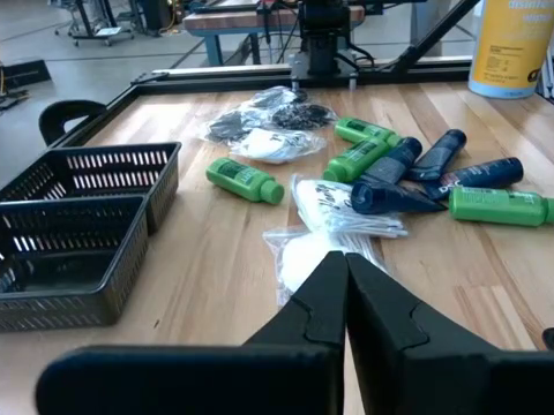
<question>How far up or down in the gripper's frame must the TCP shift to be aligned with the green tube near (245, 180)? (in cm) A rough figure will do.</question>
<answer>down: 5 cm</answer>
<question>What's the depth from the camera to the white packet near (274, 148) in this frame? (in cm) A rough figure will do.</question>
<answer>~48 cm</answer>
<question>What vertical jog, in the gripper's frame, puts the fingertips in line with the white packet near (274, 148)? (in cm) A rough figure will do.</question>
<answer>down: 3 cm</answer>
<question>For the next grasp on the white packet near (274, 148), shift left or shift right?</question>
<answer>left</answer>
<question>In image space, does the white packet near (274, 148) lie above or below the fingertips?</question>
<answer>above</answer>
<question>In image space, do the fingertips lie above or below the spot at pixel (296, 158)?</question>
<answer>below</answer>
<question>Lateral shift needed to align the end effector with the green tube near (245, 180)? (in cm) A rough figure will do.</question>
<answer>left: 8 cm</answer>
